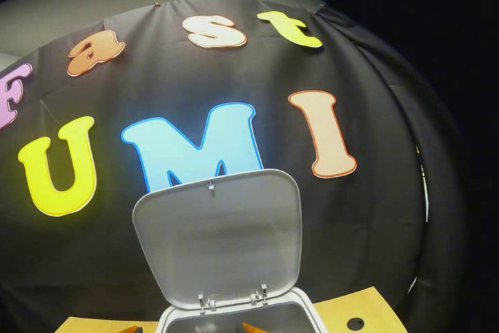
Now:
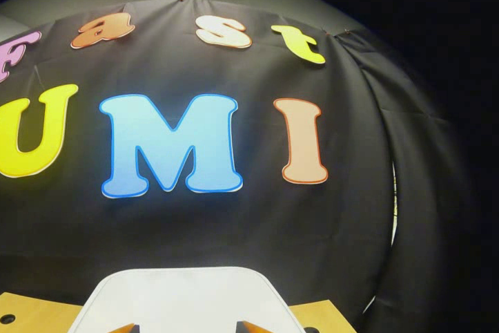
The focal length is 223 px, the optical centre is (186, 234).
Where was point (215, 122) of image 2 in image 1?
[237, 132]
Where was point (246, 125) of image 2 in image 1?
[268, 129]
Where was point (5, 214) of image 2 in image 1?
[55, 249]
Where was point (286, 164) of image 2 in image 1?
[314, 161]
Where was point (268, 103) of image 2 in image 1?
[283, 101]
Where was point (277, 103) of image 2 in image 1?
[291, 99]
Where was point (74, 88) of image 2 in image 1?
[89, 120]
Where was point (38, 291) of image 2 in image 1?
[102, 312]
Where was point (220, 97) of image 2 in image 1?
[235, 104]
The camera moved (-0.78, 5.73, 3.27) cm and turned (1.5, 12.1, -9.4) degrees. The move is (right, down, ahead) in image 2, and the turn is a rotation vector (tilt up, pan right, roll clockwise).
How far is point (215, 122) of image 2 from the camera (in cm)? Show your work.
Same point in image 1: (237, 132)
Lens distortion: too large to triangulate
Depth: about 47.6 cm
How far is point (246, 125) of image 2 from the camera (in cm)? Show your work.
Same point in image 1: (268, 129)
Lens distortion: too large to triangulate
Depth: about 48.7 cm
